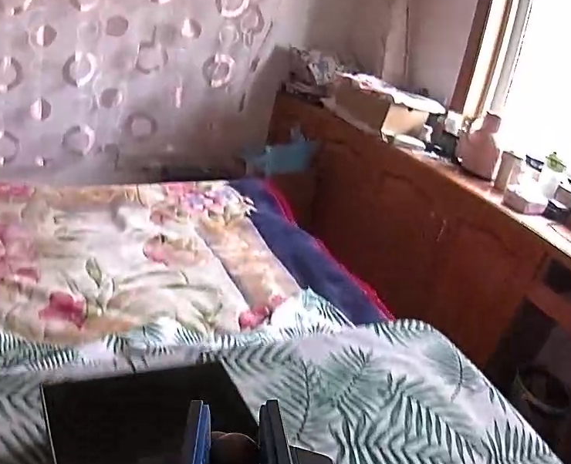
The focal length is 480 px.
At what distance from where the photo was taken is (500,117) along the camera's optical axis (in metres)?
1.593

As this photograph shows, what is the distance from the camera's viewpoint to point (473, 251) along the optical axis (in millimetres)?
1462

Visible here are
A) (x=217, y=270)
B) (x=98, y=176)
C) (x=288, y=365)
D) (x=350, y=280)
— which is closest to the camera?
(x=288, y=365)

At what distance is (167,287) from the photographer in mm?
993

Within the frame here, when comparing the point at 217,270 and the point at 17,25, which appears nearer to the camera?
the point at 217,270

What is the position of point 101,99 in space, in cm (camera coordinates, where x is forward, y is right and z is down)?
(190.3, -77.9, -60.0)

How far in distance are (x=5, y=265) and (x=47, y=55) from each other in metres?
1.179

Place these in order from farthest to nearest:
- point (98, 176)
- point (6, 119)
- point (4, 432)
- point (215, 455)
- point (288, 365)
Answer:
1. point (98, 176)
2. point (6, 119)
3. point (288, 365)
4. point (4, 432)
5. point (215, 455)

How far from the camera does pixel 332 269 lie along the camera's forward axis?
4.097 feet

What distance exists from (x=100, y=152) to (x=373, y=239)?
4.083 ft

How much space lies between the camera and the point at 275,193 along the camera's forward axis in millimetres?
1612

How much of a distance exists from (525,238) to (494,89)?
3.108 ft

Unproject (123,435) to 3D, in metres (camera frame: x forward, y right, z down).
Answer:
(0.264, -0.100, 0.126)

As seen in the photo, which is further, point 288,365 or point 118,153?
point 118,153

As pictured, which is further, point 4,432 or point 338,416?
point 338,416

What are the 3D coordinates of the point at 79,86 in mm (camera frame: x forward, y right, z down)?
(1826, -852, -645)

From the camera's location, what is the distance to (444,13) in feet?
6.375

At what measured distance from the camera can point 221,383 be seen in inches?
12.47

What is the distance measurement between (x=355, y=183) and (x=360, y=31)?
35.36 inches

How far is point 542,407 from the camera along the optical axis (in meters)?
1.358

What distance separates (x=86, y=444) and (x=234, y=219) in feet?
3.756

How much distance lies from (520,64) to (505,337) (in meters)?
1.204

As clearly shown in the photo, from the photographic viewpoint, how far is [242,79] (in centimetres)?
218.1
